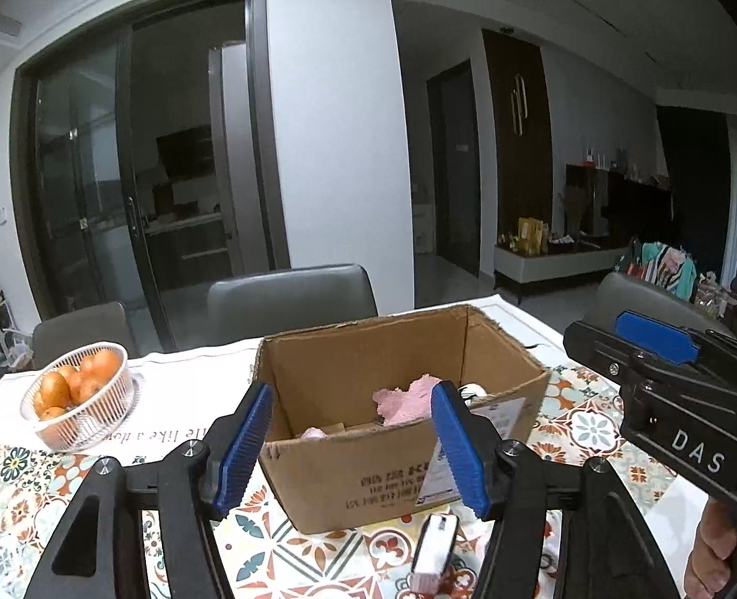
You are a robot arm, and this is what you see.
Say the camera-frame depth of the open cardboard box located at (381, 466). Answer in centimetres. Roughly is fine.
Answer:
21 centimetres
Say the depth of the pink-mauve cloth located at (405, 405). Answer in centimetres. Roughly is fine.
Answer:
31 centimetres
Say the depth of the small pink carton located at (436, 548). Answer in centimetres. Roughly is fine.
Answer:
17 centimetres
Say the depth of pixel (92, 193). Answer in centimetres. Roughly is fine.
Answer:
107 centimetres
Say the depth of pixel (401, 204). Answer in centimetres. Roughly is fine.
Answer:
142 centimetres
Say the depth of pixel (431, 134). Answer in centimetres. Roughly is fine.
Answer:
321 centimetres
